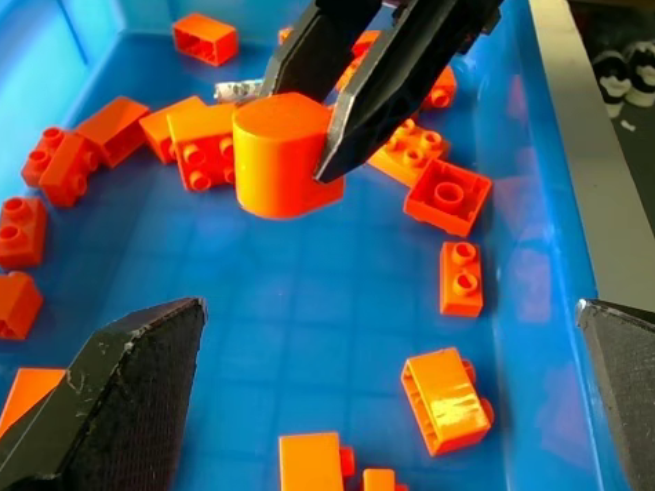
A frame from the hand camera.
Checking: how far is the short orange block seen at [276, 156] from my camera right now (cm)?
17
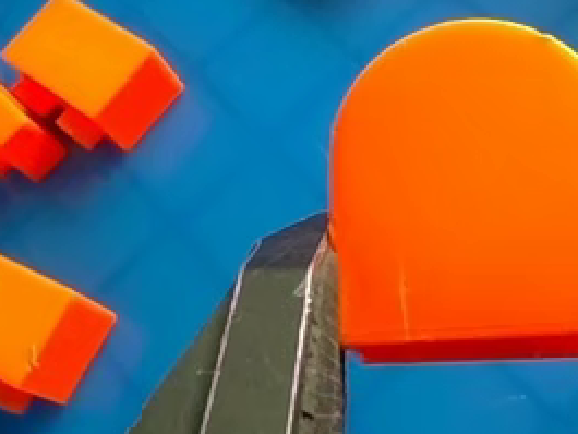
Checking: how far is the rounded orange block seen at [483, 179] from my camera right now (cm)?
9
